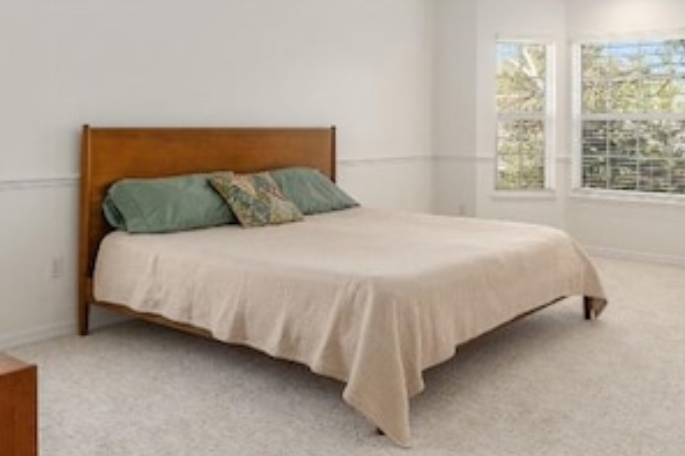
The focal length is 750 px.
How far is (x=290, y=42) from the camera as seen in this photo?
17.6 ft

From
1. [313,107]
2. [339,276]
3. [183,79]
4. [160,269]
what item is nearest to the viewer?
[339,276]

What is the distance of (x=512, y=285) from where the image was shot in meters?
3.68

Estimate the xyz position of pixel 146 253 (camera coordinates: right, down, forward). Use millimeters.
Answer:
(-976, 111, 3987)

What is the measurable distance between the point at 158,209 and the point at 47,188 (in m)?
0.58

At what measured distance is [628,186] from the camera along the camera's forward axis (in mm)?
6310

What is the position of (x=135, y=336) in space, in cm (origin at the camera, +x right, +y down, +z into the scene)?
(-111, 57, 435)

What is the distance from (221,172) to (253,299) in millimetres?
1616

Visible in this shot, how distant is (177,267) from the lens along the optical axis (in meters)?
3.79

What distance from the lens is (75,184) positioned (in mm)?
4327

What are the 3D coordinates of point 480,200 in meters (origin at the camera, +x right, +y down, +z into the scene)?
(1.22, -0.25, 6.57)

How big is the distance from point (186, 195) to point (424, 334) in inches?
74.3

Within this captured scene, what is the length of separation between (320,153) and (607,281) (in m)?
2.31

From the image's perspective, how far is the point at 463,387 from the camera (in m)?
3.41

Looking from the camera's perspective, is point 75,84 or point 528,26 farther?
point 528,26

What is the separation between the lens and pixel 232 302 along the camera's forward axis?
3484 millimetres

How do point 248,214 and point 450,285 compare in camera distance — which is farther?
point 248,214

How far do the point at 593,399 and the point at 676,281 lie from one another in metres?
2.58

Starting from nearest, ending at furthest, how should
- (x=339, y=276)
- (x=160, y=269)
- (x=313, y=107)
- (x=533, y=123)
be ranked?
(x=339, y=276)
(x=160, y=269)
(x=313, y=107)
(x=533, y=123)

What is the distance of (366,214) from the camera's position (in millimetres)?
5023

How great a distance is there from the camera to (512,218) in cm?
656

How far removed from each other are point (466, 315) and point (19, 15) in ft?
8.97
